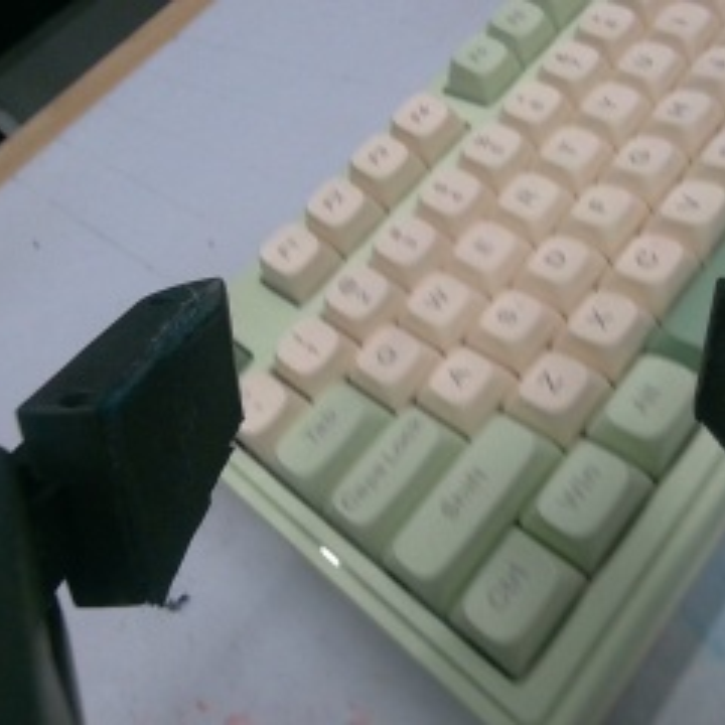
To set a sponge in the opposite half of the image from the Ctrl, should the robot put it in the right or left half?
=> Left
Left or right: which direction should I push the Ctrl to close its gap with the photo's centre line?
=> Left
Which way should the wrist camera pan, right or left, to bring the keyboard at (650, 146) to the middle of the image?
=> Right
